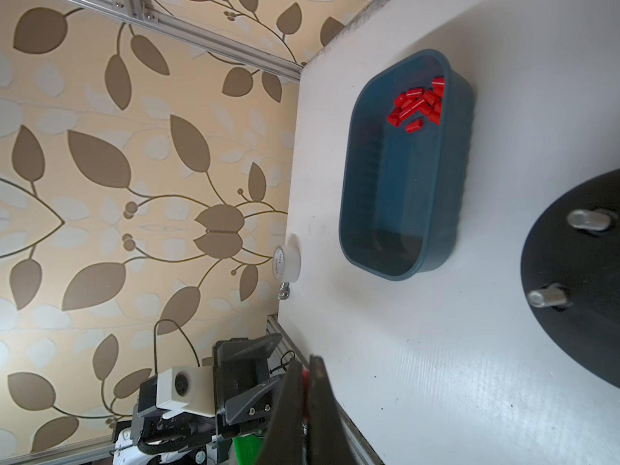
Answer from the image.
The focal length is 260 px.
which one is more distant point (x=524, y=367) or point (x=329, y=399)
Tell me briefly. Point (x=524, y=367) is further away.
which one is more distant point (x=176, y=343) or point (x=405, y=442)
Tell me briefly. Point (x=176, y=343) is further away.
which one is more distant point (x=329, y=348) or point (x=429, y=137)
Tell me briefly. Point (x=329, y=348) is further away.
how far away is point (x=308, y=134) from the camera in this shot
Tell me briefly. I'd say 67.3 cm.
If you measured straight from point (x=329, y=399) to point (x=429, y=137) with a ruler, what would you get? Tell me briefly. I get 35.1 cm.
